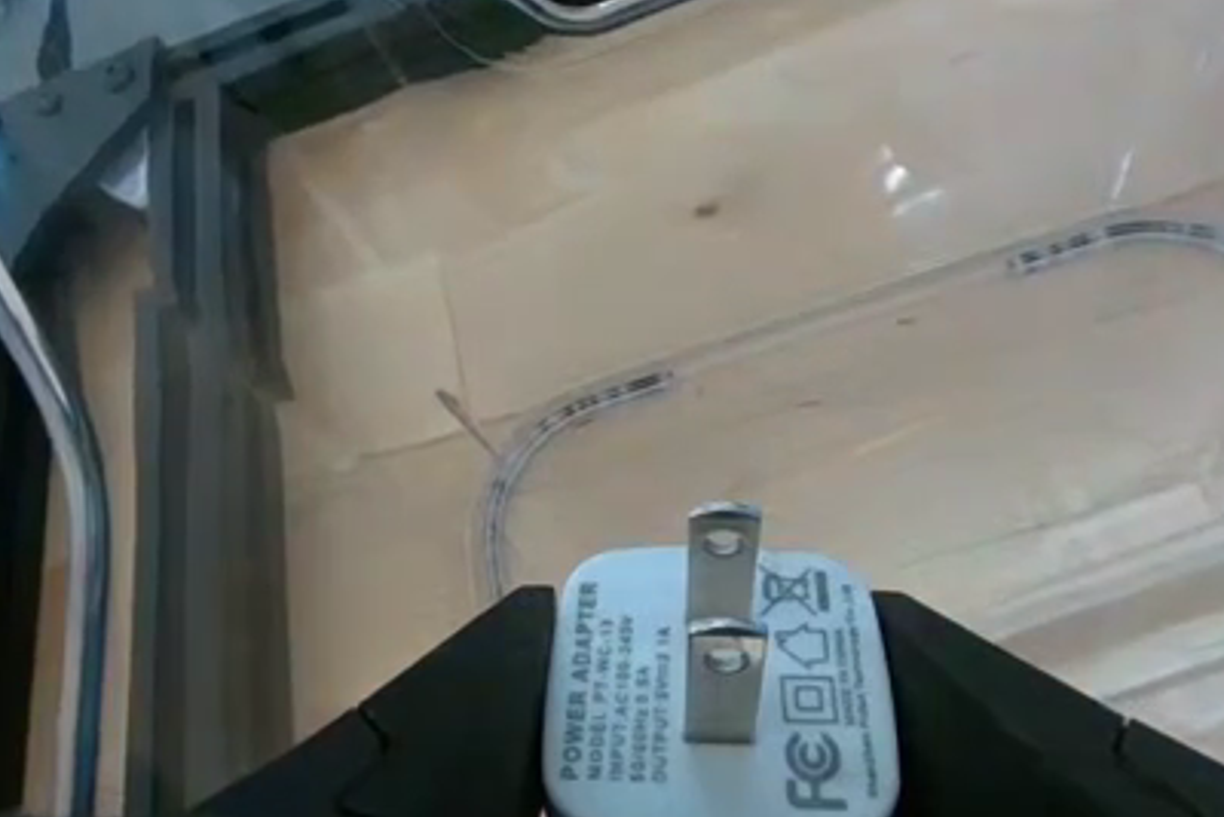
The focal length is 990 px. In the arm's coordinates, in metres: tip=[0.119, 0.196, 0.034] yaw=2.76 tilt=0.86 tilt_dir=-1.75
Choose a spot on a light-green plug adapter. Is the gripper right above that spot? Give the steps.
Light-green plug adapter: pixel (714, 726)
Where the gripper would land: (703, 632)
Offset right in the image: about 0.004 m
Offset up in the image: about -0.015 m
Image right, in the arm's axes = (cos(yaw), sin(yaw)) = (cos(2.76), sin(2.76)) = (-0.928, 0.372)
Image up, in the arm's axes = (-sin(yaw), cos(yaw)) = (-0.372, -0.928)
Move = offset right * image right + offset up * image up = 0.004 * (-0.928, 0.372) + (-0.015) * (-0.372, -0.928) = (0.002, 0.015) m
New position = tip + move = (0.119, 0.196) + (0.002, 0.015) = (0.121, 0.211) m
Distance to move = sqrt(0.002^2 + 0.015^2) = 0.015 m
Lined up (within 0.02 m)? 0.015 < 0.02, so yes
